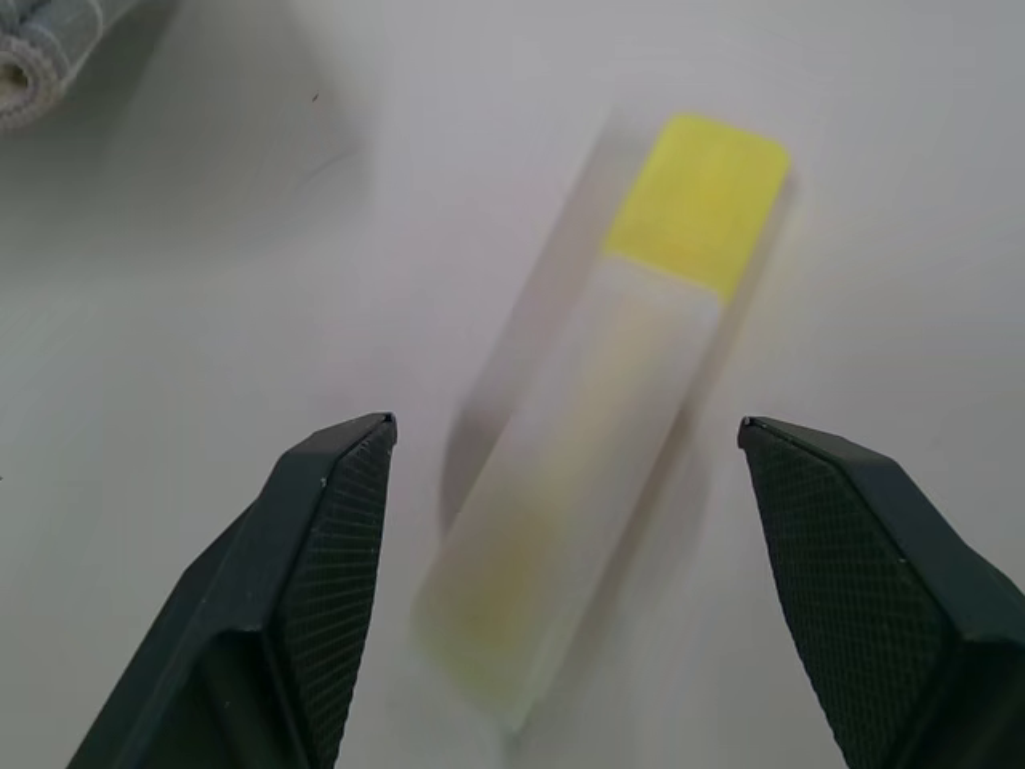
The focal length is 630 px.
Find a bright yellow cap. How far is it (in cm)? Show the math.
Pixel: (692, 217)
Opposite edges: (641, 174), (761, 227)
Apparent span = sqrt((761 - 641)**2 + (227 - 174)**2) = 131 px
Real span ~ 2.4 cm
Depth = focal length * real span / apparent span = 630 * 2.4 / 131 = 11.5 cm
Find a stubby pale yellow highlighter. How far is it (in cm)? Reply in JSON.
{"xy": [506, 591], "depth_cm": 9.8}
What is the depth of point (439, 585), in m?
0.10
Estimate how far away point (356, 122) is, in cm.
14.4
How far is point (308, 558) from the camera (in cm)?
6.4
